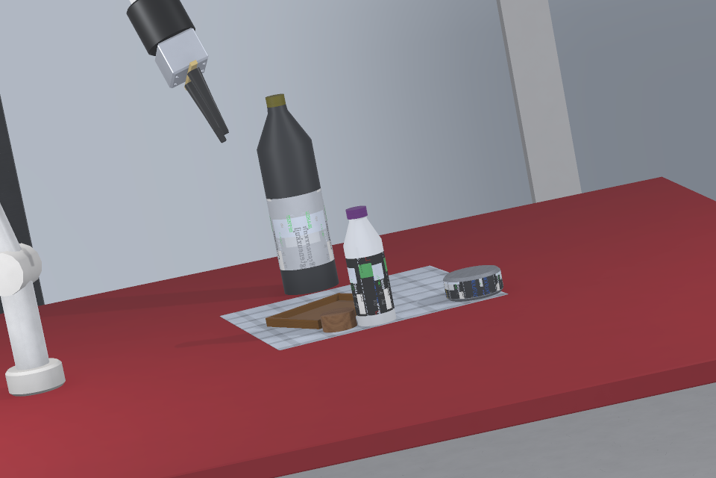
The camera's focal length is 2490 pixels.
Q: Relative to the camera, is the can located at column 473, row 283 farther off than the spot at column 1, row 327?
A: no
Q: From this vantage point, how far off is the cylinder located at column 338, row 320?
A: 11.7 feet
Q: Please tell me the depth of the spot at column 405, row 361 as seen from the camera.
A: 10.8 feet
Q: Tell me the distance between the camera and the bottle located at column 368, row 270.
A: 11.6 feet
